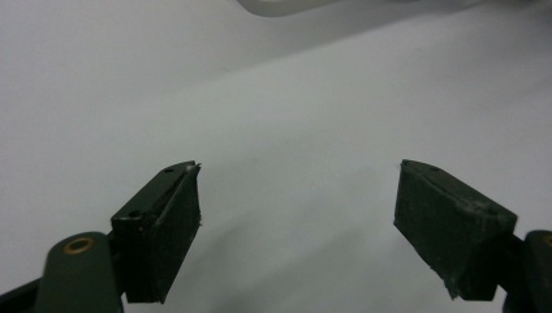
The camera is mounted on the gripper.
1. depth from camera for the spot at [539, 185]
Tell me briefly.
13.9cm, roughly.
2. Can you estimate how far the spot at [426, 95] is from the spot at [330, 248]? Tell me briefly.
Just about 11.9cm.
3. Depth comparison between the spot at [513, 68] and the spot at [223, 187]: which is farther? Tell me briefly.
The spot at [513, 68] is the more distant one.
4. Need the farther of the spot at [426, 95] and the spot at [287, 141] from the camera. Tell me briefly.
The spot at [426, 95] is more distant.
